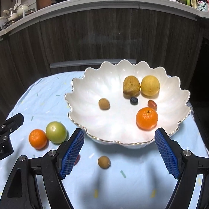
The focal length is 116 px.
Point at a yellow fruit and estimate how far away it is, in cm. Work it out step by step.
Location: (150, 85)
Endpoints: (150, 75), (150, 97)
Apparent size = 97 - 75 = 22 px
Actual size ≈ 5.8 cm
Depth = focal length · actual size / apparent size = 116 · 5.8 / 22 = 30.6 cm
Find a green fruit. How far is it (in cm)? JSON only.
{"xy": [56, 132], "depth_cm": 19.8}
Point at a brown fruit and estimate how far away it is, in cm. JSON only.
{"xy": [131, 85], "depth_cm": 30.4}
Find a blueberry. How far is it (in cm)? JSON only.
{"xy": [134, 100], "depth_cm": 29.0}
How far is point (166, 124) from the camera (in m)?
0.230
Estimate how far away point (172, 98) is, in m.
0.277
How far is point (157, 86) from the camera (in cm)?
28.9
